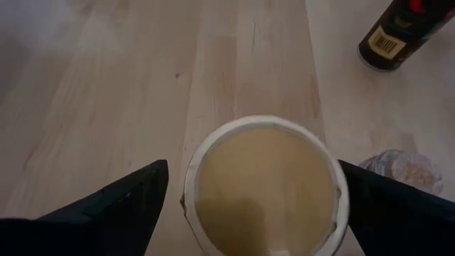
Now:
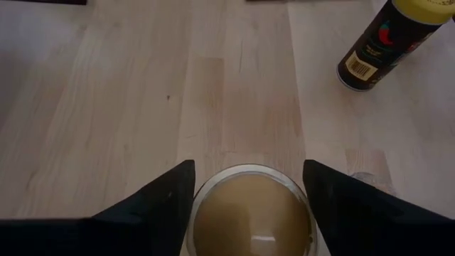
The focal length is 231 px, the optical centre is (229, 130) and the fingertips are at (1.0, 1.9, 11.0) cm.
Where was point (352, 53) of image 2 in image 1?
[377, 28]
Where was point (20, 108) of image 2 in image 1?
[22, 86]
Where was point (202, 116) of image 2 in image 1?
[213, 95]
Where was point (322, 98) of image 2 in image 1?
[343, 79]
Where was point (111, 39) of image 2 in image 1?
[118, 20]
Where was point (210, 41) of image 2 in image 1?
[221, 20]
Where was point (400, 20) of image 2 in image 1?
out of view
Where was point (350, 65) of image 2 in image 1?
[374, 42]
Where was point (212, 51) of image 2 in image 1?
[223, 29]
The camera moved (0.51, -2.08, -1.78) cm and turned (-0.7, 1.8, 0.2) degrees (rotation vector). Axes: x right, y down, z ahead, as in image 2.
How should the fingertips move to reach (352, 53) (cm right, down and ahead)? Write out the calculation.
In image 1: (377, 28)
Lens distortion: small
With the camera's turn undone = (377, 28) rotated by (0.7, -1.8, -0.2) degrees = (367, 26)
Parallax in y = 26 - 53 = -27 px
Pixels from centre = 26 - 130 = -104 px
Depth = (focal length · move down - pixels from centre · move ahead) / parallax = (231 · (-2.08) - (-104) · (-1.78)) / (-27) = (-480.48 - 185.12) / (-27) = -665.6 / (-27) = 24.7 cm
Right of the camera = (x - centre x) · depth / focal length = (352 - 229) · 24.7 / 231 = 13.2 cm
Down from the camera = (y - centre y) · depth / focal length = (53 - 130) · 24.7 / 231 = -8.2 cm
Offset = (right, down, depth) - fingertips = (13.2, -8.2, 24.7) - (1.0, 1.9, 11.0) = (12.2, -10.1, 13.7) cm
Between the fingers? no
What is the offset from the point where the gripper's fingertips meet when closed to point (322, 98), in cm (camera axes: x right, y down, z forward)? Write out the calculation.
In image 1: (343, 79)
Lens distortion: small
With the camera's turn undone = (343, 79) rotated by (0.7, -1.8, -0.2) degrees = (334, 76)
Parallax in y = 76 - 98 = -22 px
Pixels from centre = 76 - 130 = -54 px
Depth = (focal length · move down - pixels from centre · move ahead) / parallax = (231 · (-2.08) - (-54) · (-1.78)) / (-22) = (-480.48 - 96.12) / (-22) = -576.6 / (-22) = 26.2 cm
Right of the camera = (x - centre x) · depth / focal length = (322 - 229) · 26.2 / 231 = 10.5 cm
Down from the camera = (y - centre y) · depth / focal length = (98 - 130) · 26.2 / 231 = -3.6 cm
Offset = (right, down, depth) - fingertips = (10.5, -3.6, 26.2) - (1.0, 1.9, 11.0) = (9.5, -5.5, 15.2) cm
Between the fingers? no
